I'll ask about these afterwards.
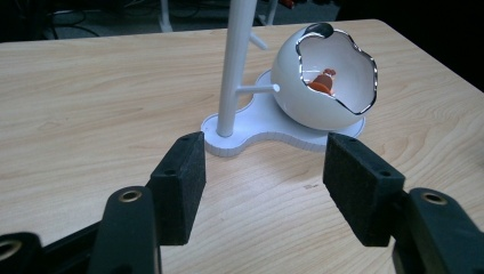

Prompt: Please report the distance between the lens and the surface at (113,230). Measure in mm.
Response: Around 55 mm.

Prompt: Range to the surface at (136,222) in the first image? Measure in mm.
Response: Roughly 57 mm from the viewpoint.

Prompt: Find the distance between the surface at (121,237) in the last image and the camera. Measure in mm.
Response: That's 53 mm.

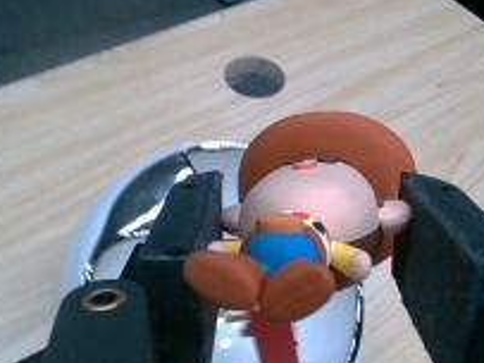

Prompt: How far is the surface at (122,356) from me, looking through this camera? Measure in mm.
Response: Close to 62 mm.

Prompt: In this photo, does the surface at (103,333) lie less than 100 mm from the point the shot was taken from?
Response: yes

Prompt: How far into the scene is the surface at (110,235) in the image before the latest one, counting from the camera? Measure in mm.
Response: The depth is 53 mm.

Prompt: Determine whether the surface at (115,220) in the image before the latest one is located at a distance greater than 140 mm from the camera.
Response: no

